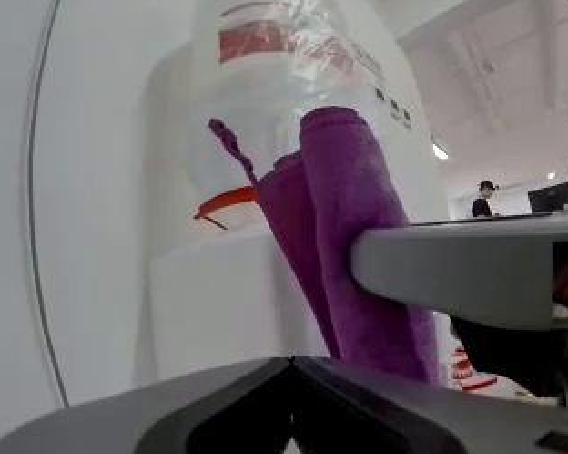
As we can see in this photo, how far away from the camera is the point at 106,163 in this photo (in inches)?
13.68

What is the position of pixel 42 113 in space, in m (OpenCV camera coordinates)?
(-0.331, -0.151, 0.288)

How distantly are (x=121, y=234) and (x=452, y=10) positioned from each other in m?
2.01

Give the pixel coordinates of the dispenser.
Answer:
[206, 314]

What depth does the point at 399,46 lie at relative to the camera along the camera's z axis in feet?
5.06

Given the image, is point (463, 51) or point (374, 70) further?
point (463, 51)

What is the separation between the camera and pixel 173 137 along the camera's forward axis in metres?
0.43

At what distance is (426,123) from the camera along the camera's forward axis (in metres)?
1.50

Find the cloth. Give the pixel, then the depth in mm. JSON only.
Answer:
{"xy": [352, 243], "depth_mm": 113}

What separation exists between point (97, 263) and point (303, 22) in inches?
16.50

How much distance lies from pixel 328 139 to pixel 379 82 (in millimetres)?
1215

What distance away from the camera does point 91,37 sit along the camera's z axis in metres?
0.34

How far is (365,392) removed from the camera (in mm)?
75

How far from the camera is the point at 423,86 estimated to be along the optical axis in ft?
12.44

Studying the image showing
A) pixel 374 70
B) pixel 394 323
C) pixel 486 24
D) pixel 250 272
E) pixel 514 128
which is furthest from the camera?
pixel 514 128

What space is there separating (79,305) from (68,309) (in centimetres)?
1.4

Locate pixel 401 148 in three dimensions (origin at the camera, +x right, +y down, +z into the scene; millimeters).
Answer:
(501, -333, 1085)

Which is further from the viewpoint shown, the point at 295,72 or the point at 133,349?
the point at 133,349

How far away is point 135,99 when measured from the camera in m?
0.39
